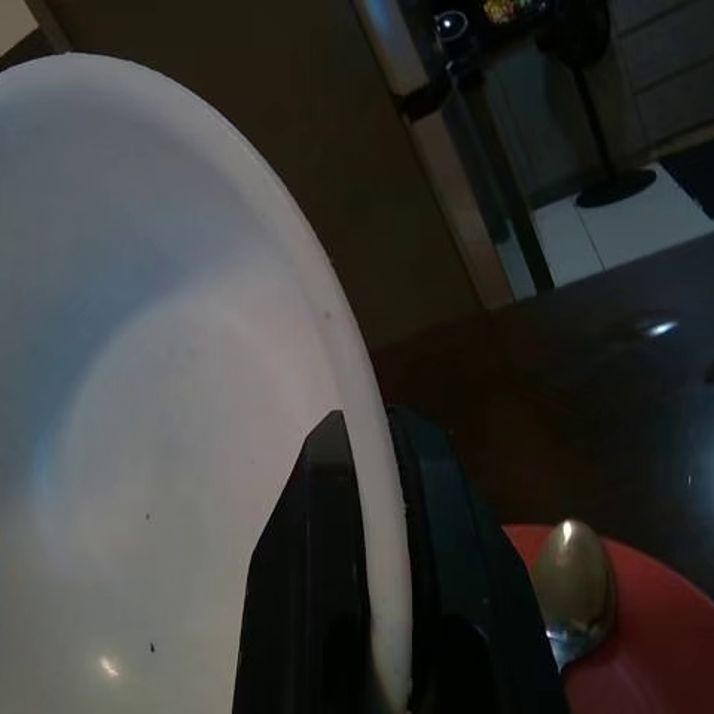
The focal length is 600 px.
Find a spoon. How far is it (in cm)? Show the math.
Location: (571, 573)
Opposite edges: (558, 525), (592, 649)
Span in pixels = √((592 - 558)² + (649 - 525)²) = 129 px
Actual span ≈ 5.7 cm
Distance from the camera = focal length · actual span / span in pixels = 600 · 5.7 / 129 = 26.5 cm
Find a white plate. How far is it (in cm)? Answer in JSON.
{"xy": [98, 341], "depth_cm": 14.4}
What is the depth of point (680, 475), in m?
0.305
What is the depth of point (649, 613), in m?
0.237
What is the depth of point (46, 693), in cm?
13.4
